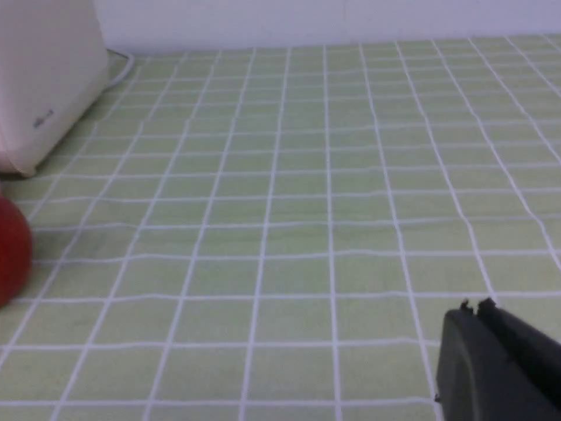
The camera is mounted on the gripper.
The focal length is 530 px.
At what distance from the camera does the point at x=291, y=142 appear?
50.3 cm
At what distance from the camera does the point at x=4, y=403 appear?
27.6 cm
At what distance from the camera does the point at x=239, y=75 appear?
66.4 cm
At what distance from the camera does the point at x=505, y=142 appear?
47.4 cm
